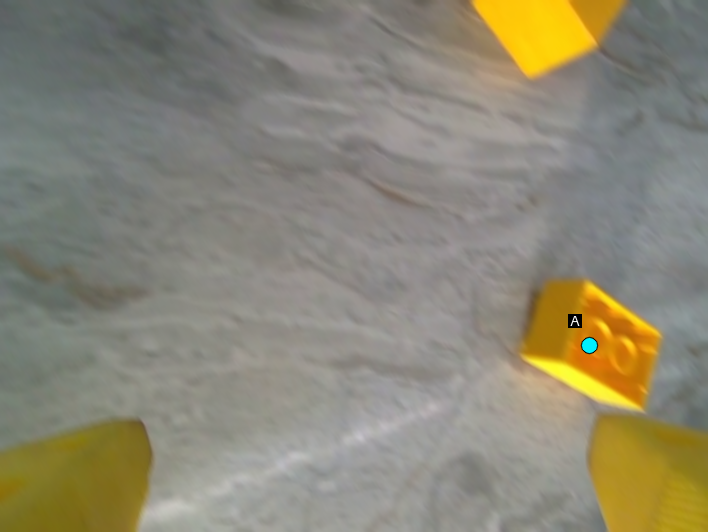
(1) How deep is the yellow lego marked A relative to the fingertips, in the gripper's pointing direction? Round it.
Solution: 8 centimeters or so.
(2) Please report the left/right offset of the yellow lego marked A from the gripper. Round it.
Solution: It's 8 centimeters to the right.
